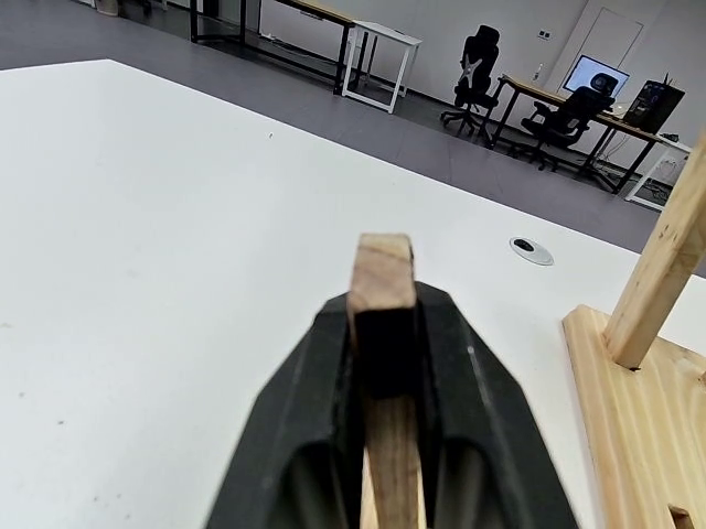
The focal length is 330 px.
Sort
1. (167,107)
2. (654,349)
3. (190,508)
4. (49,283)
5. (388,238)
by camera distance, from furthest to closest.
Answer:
(167,107)
(654,349)
(49,283)
(190,508)
(388,238)

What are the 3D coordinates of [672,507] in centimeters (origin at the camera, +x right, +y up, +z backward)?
(17.6, -13.0, -18.5)

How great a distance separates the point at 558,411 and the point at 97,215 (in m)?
0.38

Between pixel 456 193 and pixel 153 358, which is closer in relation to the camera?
pixel 153 358

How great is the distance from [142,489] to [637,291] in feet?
1.10

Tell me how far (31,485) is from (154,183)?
0.858ft

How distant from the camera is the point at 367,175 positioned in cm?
47.6

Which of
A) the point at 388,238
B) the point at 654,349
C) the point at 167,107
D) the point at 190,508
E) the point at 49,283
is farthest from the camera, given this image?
the point at 167,107

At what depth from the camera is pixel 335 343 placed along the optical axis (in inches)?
2.65

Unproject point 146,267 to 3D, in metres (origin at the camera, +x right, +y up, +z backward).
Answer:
(-0.155, 0.010, -0.237)

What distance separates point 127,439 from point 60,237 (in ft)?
0.55

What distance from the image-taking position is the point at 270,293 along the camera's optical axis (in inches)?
10.00

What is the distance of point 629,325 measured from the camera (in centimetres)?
25.5

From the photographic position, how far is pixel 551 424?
23.9 cm

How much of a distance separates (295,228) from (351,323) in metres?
0.27

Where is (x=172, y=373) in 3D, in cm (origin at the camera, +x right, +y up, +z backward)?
(-10.7, -5.1, -18.7)

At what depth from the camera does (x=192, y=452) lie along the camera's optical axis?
0.16m

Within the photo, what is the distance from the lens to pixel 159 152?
36.0 centimetres

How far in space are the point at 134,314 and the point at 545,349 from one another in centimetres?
32.3

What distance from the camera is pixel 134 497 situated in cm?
14.2

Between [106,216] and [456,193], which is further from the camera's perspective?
[456,193]

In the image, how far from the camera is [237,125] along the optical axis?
0.47 metres
